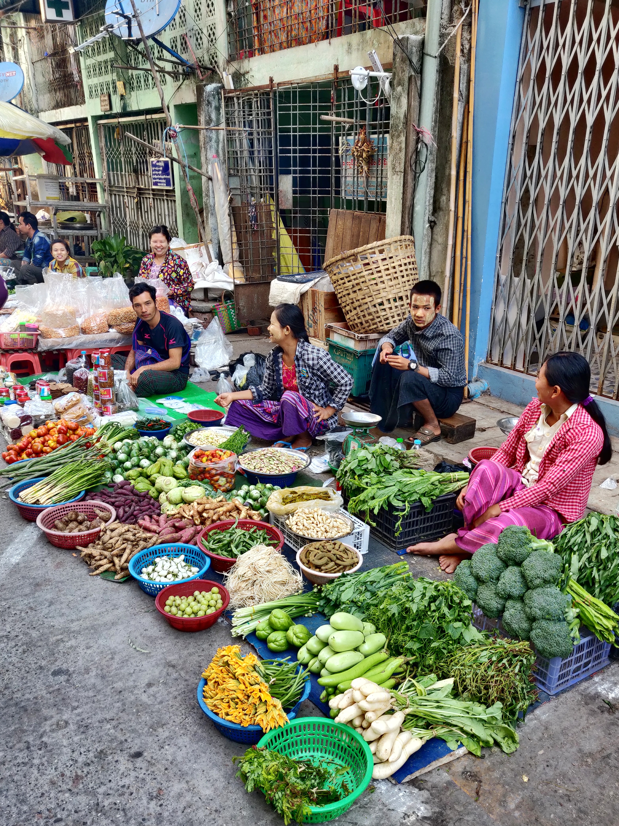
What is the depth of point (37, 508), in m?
3.084
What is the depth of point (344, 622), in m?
2.171
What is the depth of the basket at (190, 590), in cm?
241.4
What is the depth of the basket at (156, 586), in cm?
263.2
